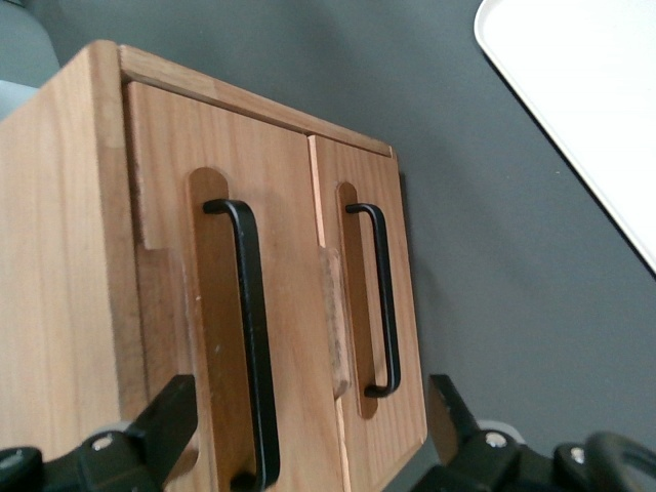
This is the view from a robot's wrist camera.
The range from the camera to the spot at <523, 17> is 38cm.
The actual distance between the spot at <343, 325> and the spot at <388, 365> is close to 5cm.
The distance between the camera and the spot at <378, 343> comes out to 34cm.
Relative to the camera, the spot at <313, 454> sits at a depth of 27cm.
